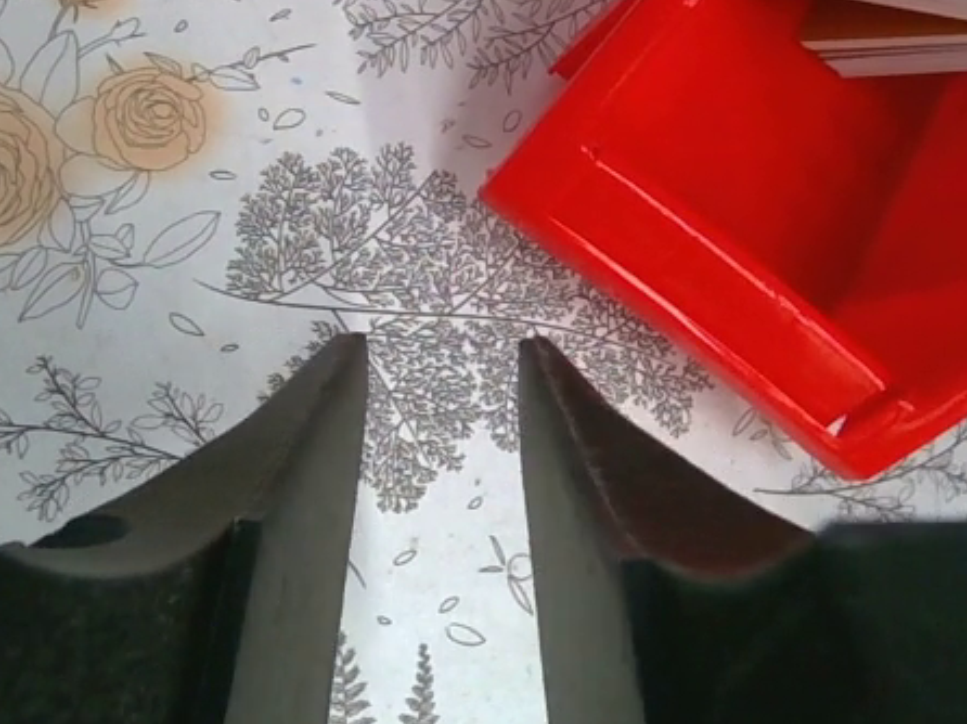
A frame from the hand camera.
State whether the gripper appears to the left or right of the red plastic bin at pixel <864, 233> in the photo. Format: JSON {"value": "left"}
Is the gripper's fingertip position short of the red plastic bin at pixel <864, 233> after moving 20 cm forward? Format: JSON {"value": false}
